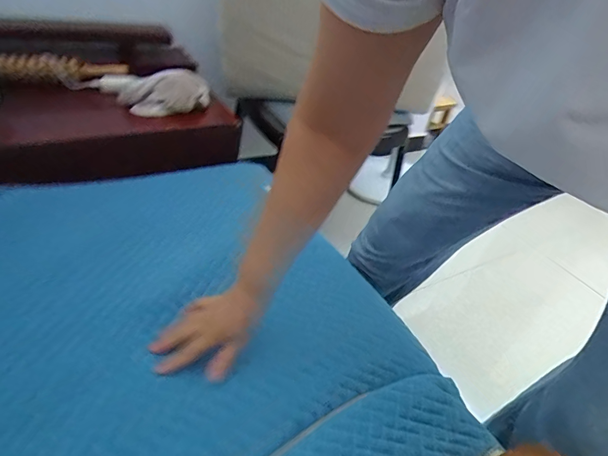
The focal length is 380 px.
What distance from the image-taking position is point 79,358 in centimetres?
47.2

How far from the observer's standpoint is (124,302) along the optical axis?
21.84 inches

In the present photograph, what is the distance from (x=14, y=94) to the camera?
881 mm

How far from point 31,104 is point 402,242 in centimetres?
93.8

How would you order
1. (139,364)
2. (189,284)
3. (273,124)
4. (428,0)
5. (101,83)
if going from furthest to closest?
(273,124) > (101,83) > (189,284) > (139,364) > (428,0)

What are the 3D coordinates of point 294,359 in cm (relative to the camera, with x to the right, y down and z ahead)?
(-1.3, 17.9, 51.6)

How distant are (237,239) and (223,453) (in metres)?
0.380

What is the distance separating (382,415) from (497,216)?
1.152 feet

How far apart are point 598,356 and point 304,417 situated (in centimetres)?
36.1

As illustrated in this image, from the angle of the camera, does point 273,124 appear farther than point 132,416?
Yes

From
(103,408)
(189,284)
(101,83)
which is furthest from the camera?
(101,83)

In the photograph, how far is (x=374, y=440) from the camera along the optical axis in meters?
0.442

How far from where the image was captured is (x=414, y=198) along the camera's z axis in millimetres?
638

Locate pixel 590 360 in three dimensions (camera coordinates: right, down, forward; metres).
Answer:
(0.349, 0.161, 0.460)

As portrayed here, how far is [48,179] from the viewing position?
34.71 inches

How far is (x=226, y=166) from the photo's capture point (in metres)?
0.921

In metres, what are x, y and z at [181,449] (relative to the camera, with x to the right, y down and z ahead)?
(-0.133, 0.242, 0.413)

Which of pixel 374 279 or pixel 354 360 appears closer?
pixel 354 360

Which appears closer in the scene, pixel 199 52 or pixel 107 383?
pixel 107 383

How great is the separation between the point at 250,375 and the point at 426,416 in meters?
0.225

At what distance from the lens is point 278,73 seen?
3.994 ft

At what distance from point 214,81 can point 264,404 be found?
96.3cm

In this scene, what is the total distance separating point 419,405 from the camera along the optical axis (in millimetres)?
477
